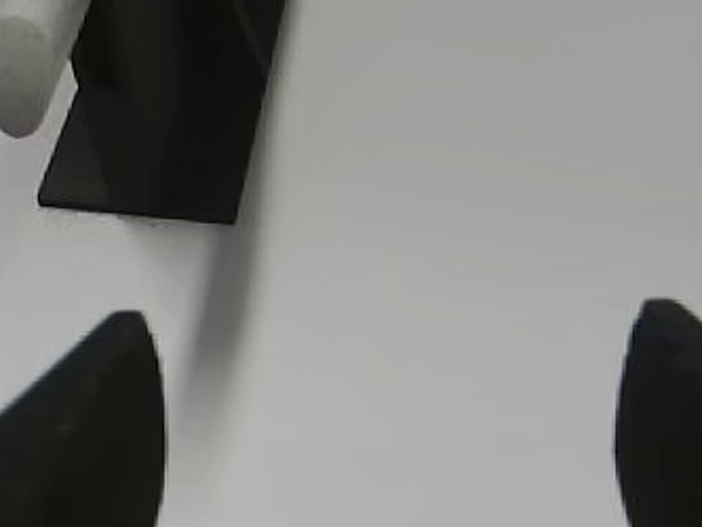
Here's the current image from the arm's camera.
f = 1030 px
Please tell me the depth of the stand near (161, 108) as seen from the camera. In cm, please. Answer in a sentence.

The stand near (161, 108) has a depth from the camera of 39.7cm.

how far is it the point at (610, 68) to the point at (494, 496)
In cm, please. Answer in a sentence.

The actual distance between the point at (610, 68) and the point at (494, 496) is close to 21.1cm.

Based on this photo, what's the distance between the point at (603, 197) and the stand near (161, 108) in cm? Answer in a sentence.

Measured in 3D, the distance from the point at (603, 197) to the stand near (161, 108) is 18.4cm.

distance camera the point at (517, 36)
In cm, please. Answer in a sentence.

The point at (517, 36) has a depth from the camera of 47.7cm.

